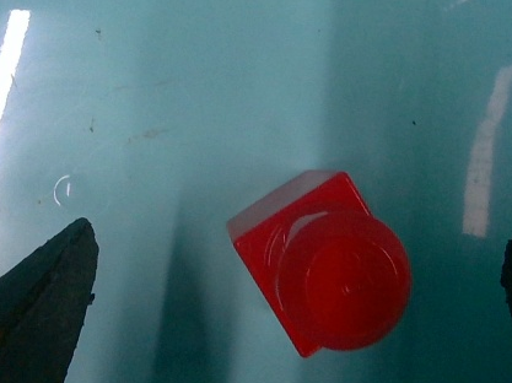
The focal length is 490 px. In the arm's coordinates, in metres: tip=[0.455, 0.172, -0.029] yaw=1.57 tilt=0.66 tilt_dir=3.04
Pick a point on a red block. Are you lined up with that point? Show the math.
Red block: at (325, 263)
Spot straight below the gripper: (293, 239)
Error right in the image ≈ 0.005 m
Error up in the image ≈ -0.004 m
Image right, in the arm's axes = (cos(yaw), sin(yaw)) = (cos(1.57), sin(1.57)) = (0.001, 1.000)
Image up, in the arm's axes = (-sin(yaw), cos(yaw)) = (-1.000, 0.001)
Move = error right * image right + error up * image up = 0.005 * (0.001, 1.000) + (-0.004) * (-1.000, 0.001) = (0.004, 0.005) m
New position = tip + move = (0.455, 0.172) + (0.004, 0.005) = (0.459, 0.177) m
Distance to move = sqrt(0.004^2 + 0.005^2) = 0.006 m
Lined up (within 0.02 m)? 0.006 < 0.02, so yes
